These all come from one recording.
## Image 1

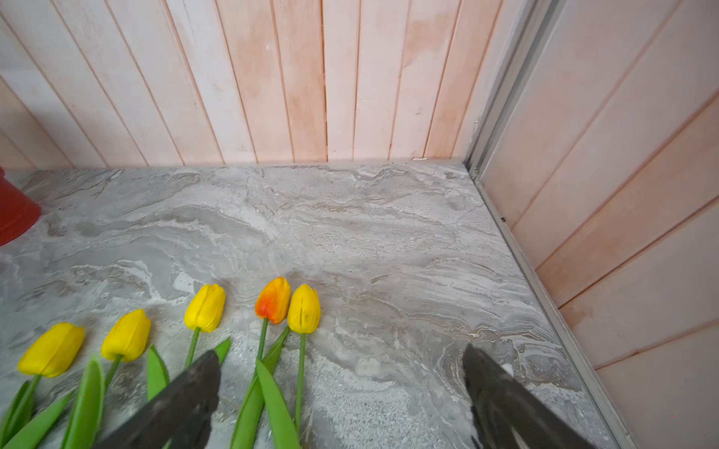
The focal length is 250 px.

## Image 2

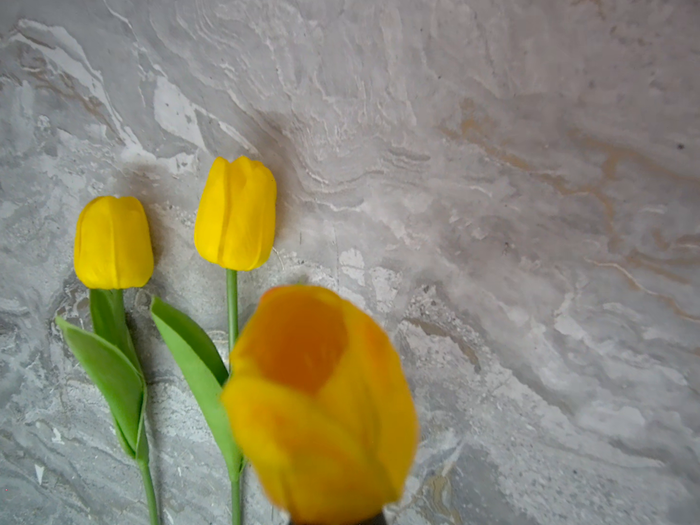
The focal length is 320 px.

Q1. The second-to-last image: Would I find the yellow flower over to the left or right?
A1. left

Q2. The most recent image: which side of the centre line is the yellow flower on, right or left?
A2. left

